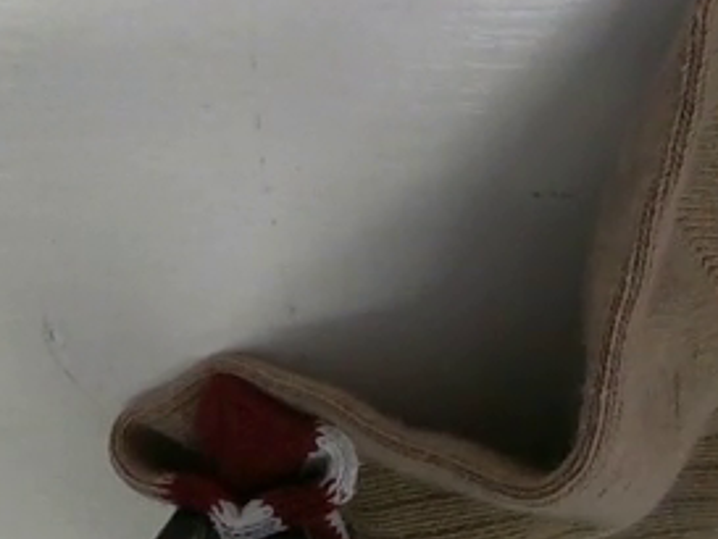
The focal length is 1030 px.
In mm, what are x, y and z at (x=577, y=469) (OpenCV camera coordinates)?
(27, 25, 128)

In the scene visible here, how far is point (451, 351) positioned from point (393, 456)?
0.052 feet

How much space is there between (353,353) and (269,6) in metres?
0.049

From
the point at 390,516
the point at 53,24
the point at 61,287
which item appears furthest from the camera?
the point at 390,516

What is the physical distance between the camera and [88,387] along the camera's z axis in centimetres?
13.7

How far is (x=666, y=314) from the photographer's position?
4.91 inches

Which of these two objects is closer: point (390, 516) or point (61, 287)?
point (61, 287)

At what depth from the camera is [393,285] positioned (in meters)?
0.130

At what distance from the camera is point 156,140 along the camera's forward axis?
11.4cm

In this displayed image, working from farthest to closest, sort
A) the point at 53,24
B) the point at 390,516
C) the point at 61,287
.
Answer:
the point at 390,516 → the point at 61,287 → the point at 53,24

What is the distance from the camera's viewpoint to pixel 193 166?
4.59 inches

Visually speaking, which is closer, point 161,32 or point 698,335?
point 161,32

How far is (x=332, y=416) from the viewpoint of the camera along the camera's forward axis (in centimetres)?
13.4

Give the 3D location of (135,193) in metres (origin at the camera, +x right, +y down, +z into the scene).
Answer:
(-0.026, -0.009, 0.118)

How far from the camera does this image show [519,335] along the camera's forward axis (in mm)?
136

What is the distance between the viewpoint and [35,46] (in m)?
0.106

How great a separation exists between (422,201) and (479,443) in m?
0.044

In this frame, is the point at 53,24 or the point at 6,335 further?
the point at 6,335

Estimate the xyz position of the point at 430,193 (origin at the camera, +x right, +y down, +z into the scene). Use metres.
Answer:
(0.008, -0.008, 0.121)

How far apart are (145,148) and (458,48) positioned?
35 millimetres

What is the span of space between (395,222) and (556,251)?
0.067 ft

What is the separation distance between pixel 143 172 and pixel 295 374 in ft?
0.114

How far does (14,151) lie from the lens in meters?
0.113
